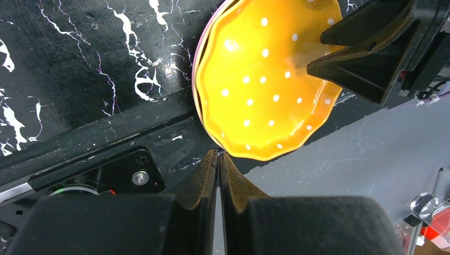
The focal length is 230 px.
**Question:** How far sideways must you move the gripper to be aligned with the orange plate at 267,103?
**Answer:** I'd say 5.7 centimeters right.

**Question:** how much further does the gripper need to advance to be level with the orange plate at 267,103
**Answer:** I'd say 11.4 centimeters.

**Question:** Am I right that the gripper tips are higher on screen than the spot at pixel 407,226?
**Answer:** Yes.

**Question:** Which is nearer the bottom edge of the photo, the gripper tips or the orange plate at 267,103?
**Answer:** The gripper tips are closer to the bottom edge than the orange plate at 267,103.

